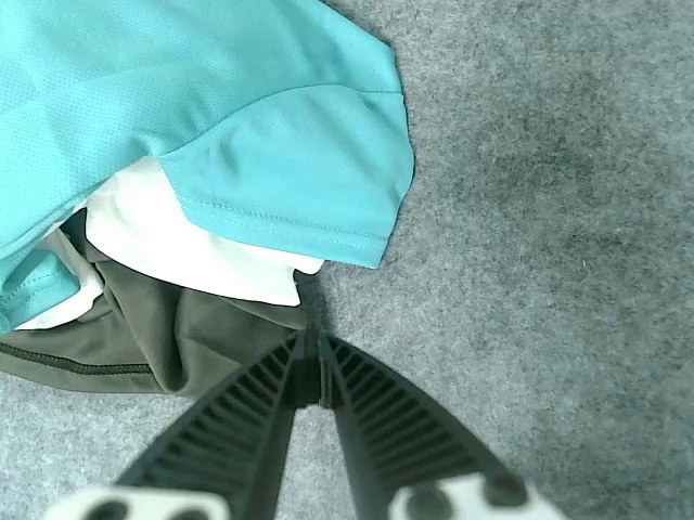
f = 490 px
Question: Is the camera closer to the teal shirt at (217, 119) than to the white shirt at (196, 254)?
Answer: yes

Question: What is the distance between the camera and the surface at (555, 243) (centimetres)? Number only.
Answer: 25.3

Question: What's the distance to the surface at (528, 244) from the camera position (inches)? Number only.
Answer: 10.0

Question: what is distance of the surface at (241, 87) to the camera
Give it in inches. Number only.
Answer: 7.8

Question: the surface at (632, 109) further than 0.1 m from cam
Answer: yes

